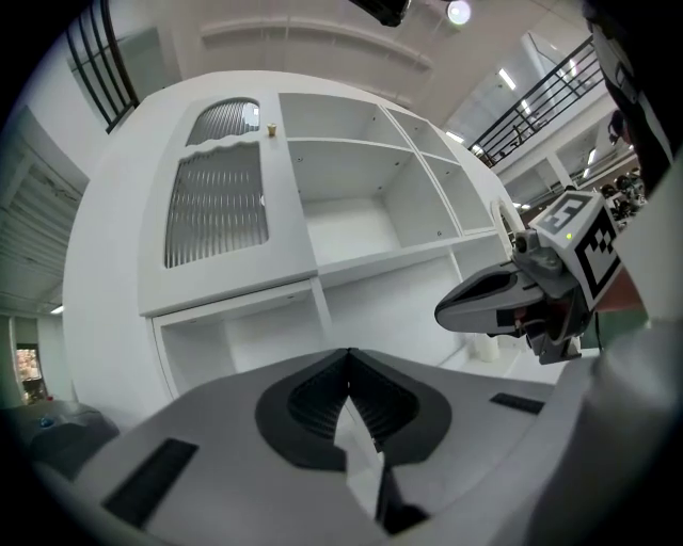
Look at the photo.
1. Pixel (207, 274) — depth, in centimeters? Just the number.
18.9
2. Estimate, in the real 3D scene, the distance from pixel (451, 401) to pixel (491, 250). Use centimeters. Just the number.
76.0
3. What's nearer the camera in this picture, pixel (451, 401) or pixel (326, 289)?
pixel (451, 401)
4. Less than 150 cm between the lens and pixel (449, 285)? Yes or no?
Yes.
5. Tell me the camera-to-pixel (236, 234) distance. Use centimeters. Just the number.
21.7
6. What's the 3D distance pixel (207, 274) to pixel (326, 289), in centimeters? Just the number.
33.8
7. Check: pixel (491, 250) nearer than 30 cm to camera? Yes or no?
No.
